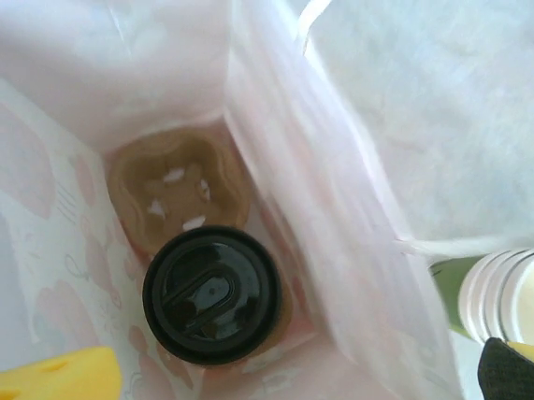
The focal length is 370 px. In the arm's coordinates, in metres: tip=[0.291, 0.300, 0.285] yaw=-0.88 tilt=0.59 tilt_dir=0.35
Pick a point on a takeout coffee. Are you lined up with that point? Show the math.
Takeout coffee: pixel (212, 295)
Where the gripper would land: (250, 302)
Gap right in the image ≈ -0.023 m
Gap up in the image ≈ 0.005 m
Image right, in the arm's axes = (cos(yaw), sin(yaw)) = (cos(-0.88), sin(-0.88)) = (0.637, -0.771)
Image up, in the arm's axes = (-sin(yaw), cos(yaw)) = (0.771, 0.637)
Move = gap right · image right + gap up · image up = -0.023 · (0.637, -0.771) + 0.005 · (0.771, 0.637) = (-0.011, 0.021) m
New position = tip + move = (0.291, 0.300) + (-0.011, 0.021) = (0.280, 0.321) m
Length of the move = √((-0.011)² + 0.021²) = 0.024 m
Lined up (within 0.02 m)? 0.024 ≥ 0.02, so no
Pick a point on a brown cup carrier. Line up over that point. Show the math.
Brown cup carrier: pixel (179, 187)
Where the gripper would land: (250, 302)
Gap right in the image ≈ -0.056 m
Gap up in the image ≈ 0.096 m
Image right, in the arm's axes = (cos(yaw), sin(yaw)) = (cos(-0.88), sin(-0.88)) = (0.637, -0.771)
Image up, in the arm's axes = (-sin(yaw), cos(yaw)) = (0.771, 0.637)
Move = gap right · image right + gap up · image up = -0.056 · (0.637, -0.771) + 0.096 · (0.771, 0.637) = (0.038, 0.104) m
New position = tip + move = (0.291, 0.300) + (0.038, 0.104) = (0.329, 0.404) m
Length of the move = √(0.038² + 0.104²) = 0.111 m
Lined up to begin with (within 0.02 m)? 0.111 ≥ 0.02, so no
